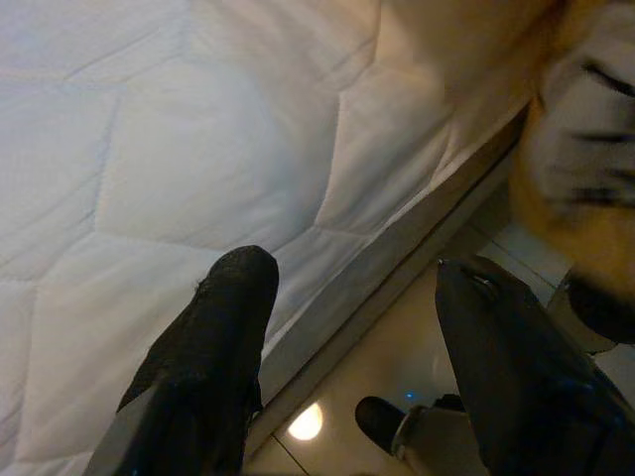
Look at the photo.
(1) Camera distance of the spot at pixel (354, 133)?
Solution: It's roughly 24.5 cm from the lens.
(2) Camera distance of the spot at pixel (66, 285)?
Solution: It's roughly 19.3 cm from the lens.
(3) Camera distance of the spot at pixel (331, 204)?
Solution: It's roughly 24.8 cm from the lens.
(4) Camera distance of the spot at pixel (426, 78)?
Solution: It's roughly 26.5 cm from the lens.
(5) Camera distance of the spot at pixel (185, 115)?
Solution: It's roughly 21.6 cm from the lens.
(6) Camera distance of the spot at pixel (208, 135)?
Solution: It's roughly 21.5 cm from the lens.
